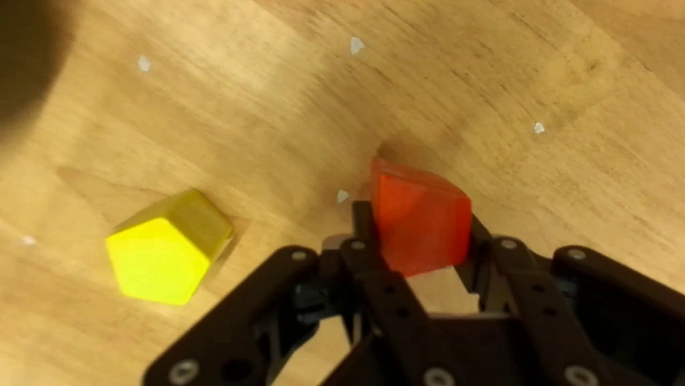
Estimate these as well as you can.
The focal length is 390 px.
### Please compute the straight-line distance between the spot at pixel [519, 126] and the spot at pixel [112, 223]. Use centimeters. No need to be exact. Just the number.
20

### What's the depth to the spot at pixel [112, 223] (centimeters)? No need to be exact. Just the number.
19

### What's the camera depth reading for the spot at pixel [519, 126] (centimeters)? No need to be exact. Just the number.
19

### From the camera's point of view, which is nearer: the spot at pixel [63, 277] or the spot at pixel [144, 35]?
spot at pixel [144, 35]

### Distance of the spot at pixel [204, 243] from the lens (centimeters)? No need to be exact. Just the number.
16

